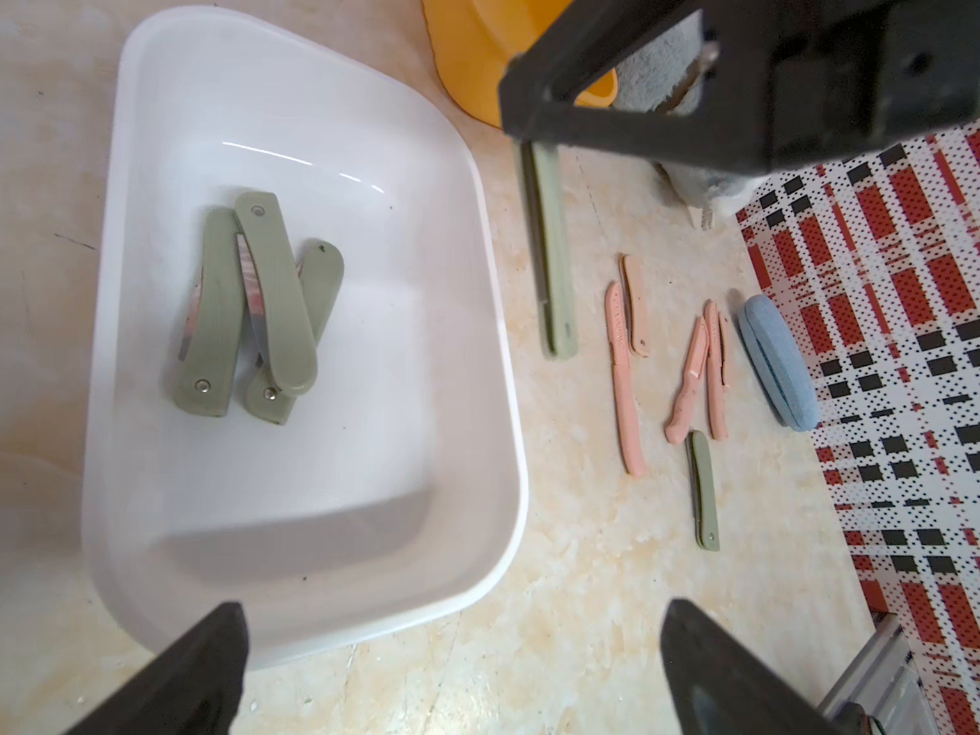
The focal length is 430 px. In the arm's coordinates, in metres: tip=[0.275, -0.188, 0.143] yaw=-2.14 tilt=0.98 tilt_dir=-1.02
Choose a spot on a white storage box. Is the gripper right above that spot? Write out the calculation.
White storage box: at (364, 628)
Where the gripper would land: (298, 592)
Gap right in the picture ≈ 0.010 m
Gap up in the picture ≈ -0.009 m
Picture right, in the arm's axes = (cos(yaw), sin(yaw)) = (cos(-2.14), sin(-2.14)) = (-0.539, -0.842)
Picture up, in the arm's axes = (-sin(yaw), cos(yaw)) = (0.842, -0.539)
Move = gap right * picture right + gap up * picture up = 0.010 * (-0.539, -0.842) + (-0.009) * (0.842, -0.539) = (-0.013, -0.004) m
Target = tip + move = (0.275, -0.188) + (-0.013, -0.004) = (0.262, -0.192) m
Distance to move = sqrt((-0.013)^2 + (-0.004)^2) = 0.014 m
Lined up (within 0.02 m)? 0.014 < 0.02, so yes
